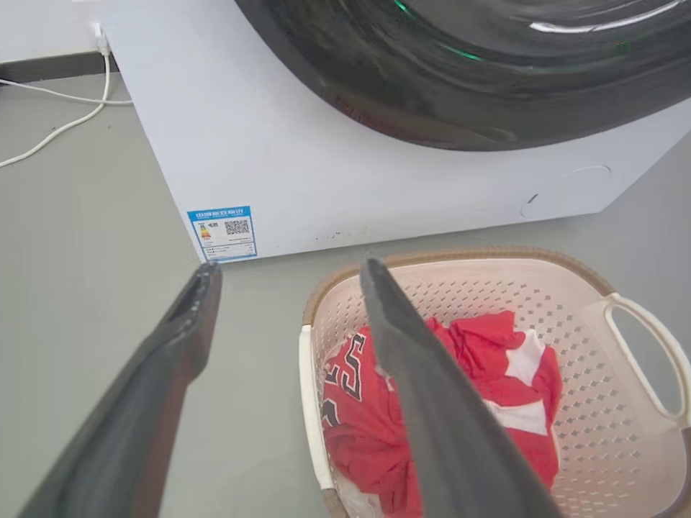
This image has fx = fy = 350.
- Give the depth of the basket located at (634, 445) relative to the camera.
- 0.327 metres
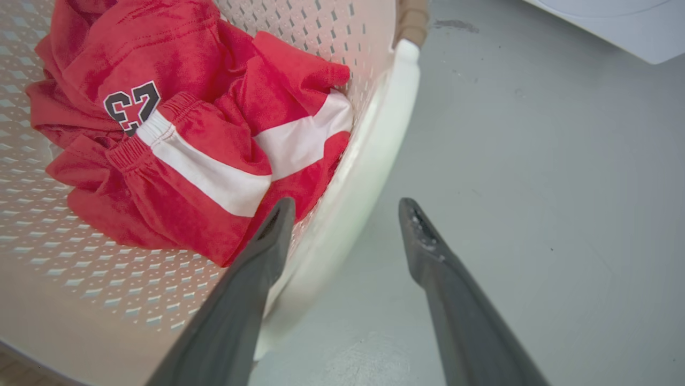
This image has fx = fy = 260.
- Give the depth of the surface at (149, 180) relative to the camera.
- 0.195 metres
